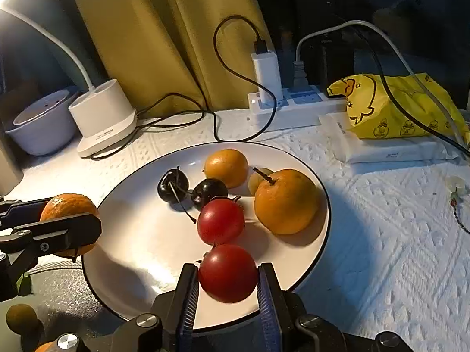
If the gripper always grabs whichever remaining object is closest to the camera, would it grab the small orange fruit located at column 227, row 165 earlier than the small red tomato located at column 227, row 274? No
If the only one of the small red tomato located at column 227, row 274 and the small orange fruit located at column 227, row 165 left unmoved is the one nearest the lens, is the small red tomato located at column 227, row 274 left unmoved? Yes
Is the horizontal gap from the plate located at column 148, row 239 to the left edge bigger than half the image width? No
